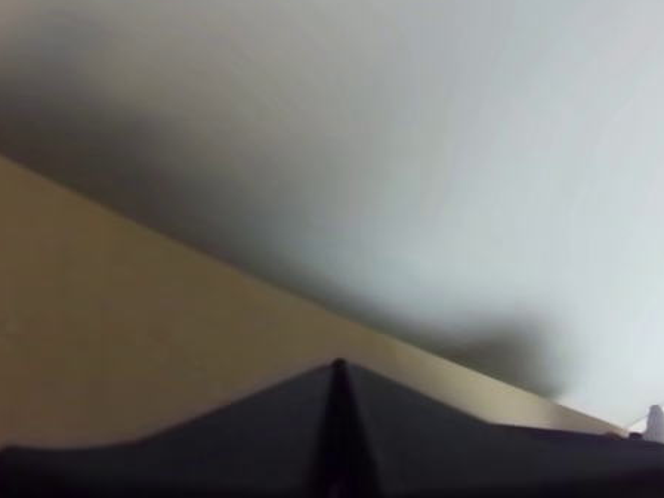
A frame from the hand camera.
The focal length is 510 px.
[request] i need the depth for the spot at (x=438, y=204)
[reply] The spot at (x=438, y=204) sits about 55.2 cm away.
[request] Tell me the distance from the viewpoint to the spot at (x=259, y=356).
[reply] The depth is 39.3 cm.
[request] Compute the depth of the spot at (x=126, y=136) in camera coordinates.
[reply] I'd estimate 46.7 cm.
